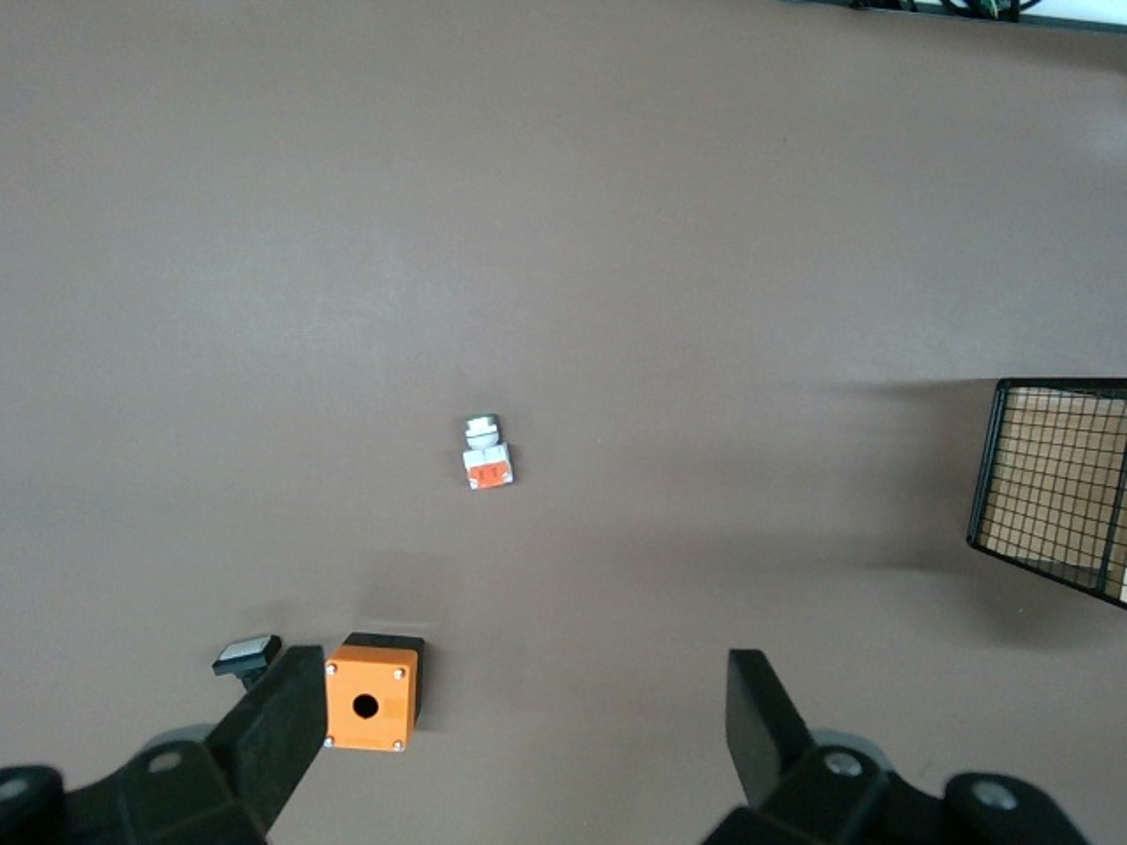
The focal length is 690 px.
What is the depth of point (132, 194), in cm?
59.8
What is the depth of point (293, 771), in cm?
13.5
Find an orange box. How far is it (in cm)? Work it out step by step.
Pixel: (374, 669)
Opposite edges: (369, 748), (376, 634)
Span in pixels = sqrt((376 - 369)^2 + (748 - 634)^2) = 114 px
Physical span: about 9.7 cm
Distance = focal length * physical span / span in pixels = 690 * 9.7 / 114 = 58.7 cm
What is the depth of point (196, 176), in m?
0.598
